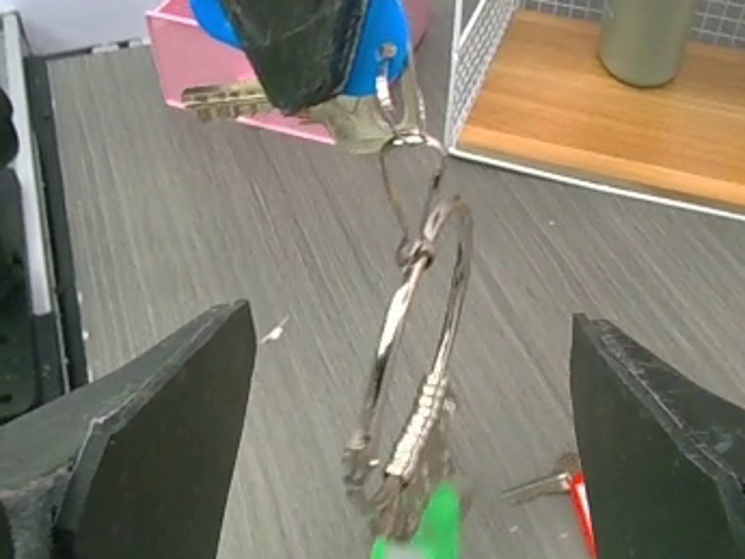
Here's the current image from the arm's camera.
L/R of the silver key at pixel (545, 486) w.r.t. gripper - right
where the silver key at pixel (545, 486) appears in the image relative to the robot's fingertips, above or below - below
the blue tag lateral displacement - 0.4 cm left
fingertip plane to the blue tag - 4.7 cm
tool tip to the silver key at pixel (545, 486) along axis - 8.4 cm
